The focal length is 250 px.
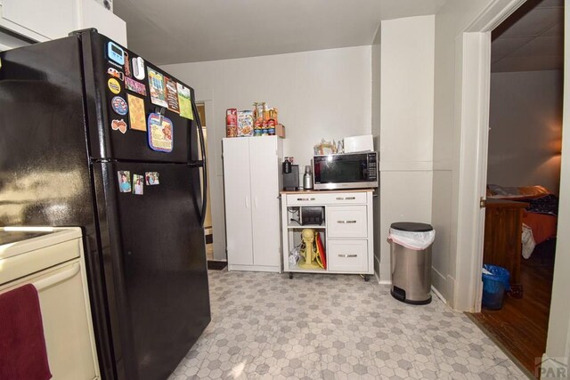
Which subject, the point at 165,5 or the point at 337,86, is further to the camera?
the point at 337,86

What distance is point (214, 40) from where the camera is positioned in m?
2.61

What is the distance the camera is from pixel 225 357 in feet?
5.05

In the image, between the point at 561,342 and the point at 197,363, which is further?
the point at 197,363

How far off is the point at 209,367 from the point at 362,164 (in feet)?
6.65

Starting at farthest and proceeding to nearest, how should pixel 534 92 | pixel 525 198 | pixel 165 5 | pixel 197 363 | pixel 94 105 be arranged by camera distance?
pixel 534 92 → pixel 525 198 → pixel 165 5 → pixel 197 363 → pixel 94 105

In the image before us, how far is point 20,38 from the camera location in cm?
123

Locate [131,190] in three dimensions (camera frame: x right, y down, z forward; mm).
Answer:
(-662, 4, 1090)

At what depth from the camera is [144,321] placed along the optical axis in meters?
1.14

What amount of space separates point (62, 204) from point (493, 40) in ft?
12.9

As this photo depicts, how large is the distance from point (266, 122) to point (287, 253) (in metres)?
1.42

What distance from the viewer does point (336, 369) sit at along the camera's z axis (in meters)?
1.42

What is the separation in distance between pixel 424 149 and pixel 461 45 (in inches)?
32.8

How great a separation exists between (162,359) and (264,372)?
21.5 inches

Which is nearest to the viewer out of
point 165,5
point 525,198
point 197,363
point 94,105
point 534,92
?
point 94,105

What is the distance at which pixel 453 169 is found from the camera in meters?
1.94

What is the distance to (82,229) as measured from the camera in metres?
1.03

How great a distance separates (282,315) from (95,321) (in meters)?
1.26

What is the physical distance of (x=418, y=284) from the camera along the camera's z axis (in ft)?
6.79

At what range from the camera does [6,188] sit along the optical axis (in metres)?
1.13

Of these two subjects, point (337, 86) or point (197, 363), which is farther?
point (337, 86)

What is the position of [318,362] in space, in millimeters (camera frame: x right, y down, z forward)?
(195, 1011, 1479)

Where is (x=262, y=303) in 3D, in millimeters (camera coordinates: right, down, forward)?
(-192, 965, 2139)
